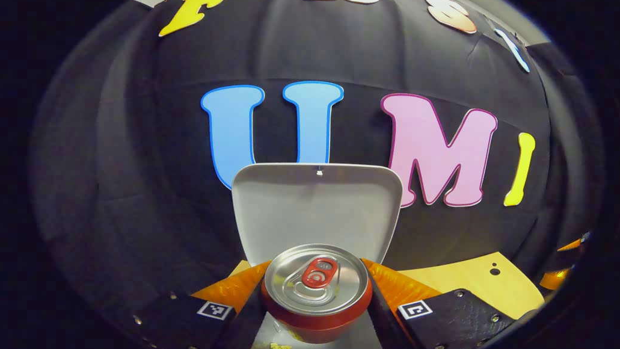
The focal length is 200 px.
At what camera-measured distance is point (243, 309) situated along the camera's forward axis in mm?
72

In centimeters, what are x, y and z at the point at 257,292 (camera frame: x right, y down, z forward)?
(-3.3, 8.2, 9.5)

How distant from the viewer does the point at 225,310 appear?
0.06 metres

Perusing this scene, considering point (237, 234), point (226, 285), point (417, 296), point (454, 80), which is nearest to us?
point (417, 296)

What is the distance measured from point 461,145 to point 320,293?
50.0 centimetres

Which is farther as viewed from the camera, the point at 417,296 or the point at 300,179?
the point at 300,179

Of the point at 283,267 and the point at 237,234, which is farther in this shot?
the point at 237,234

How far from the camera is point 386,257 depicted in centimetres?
51.1

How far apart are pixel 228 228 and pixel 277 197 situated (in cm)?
40.2

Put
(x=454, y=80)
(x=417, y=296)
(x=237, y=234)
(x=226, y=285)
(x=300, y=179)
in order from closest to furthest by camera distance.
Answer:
(x=417, y=296), (x=226, y=285), (x=300, y=179), (x=454, y=80), (x=237, y=234)

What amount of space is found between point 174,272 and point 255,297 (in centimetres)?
77.4

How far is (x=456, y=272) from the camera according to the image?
0.47 metres

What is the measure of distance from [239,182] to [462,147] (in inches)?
19.88

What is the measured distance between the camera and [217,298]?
0.08 m

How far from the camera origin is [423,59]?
34.1 cm

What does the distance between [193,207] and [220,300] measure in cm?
52.7

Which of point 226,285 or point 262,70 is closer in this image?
point 226,285

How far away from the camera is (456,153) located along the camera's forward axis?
383mm

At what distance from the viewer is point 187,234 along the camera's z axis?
21.06 inches

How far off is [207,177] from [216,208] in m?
0.11

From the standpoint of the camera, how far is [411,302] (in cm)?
6.9

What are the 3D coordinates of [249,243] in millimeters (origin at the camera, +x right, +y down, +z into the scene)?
(-79, 101, 225)

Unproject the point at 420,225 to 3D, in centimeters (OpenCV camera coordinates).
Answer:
(30.6, 16.4, 45.7)
